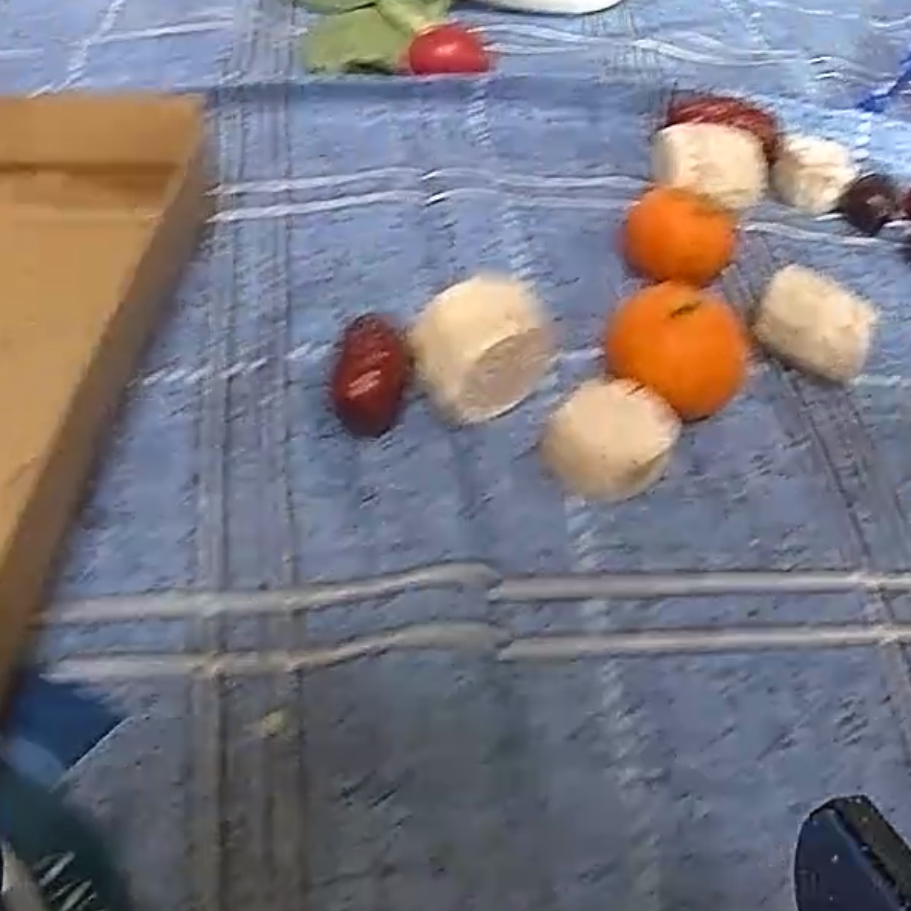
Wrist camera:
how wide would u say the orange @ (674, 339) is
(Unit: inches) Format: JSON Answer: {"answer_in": 1.4}
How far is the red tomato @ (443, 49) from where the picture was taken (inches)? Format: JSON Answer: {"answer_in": 12.3}
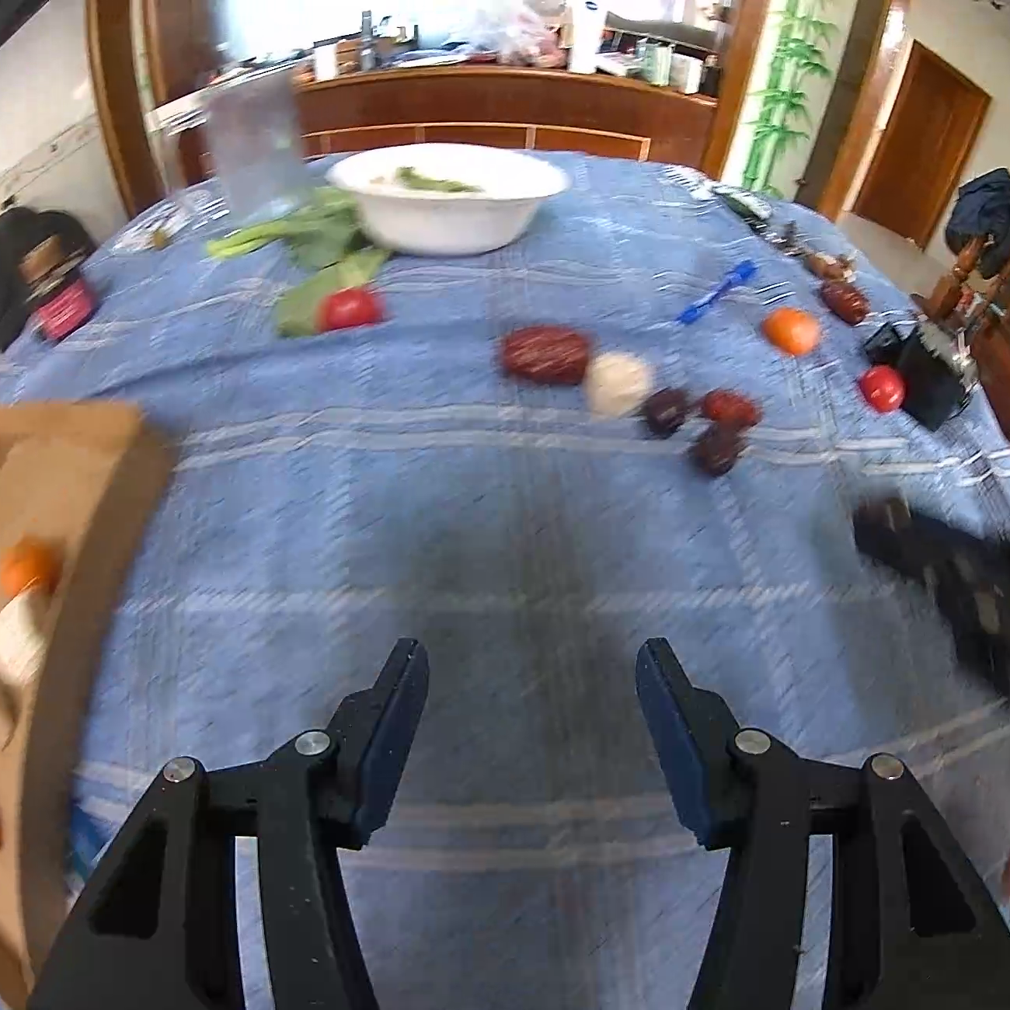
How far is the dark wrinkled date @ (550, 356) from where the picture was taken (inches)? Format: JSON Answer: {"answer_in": 7.8}
